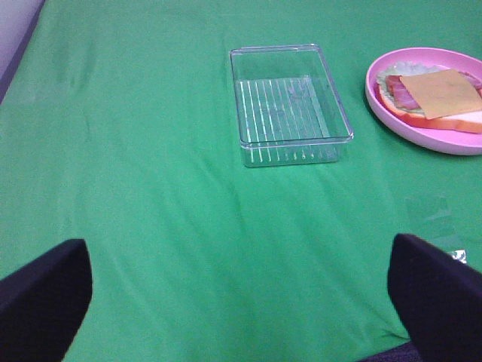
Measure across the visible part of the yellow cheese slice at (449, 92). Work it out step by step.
Physical size ≈ 8.7 cm
Endpoints: (413, 98), (474, 89)
Size in pixels = √((474 − 413)² + (98 − 89)²) = 62 px
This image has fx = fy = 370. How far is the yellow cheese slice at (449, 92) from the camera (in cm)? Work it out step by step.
Distance from the camera = focal length × physical size / size in pixels = 370 × 8.7 / 62 = 51.9 cm
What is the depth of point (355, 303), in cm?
35.7
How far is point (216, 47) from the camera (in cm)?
62.3
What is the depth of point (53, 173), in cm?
45.1
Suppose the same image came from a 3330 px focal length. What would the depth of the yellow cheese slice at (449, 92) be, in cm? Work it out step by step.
Distance from the camera = focal length × physical size / size in pixels = 3330 × 8.7 / 62 = 467.3 cm
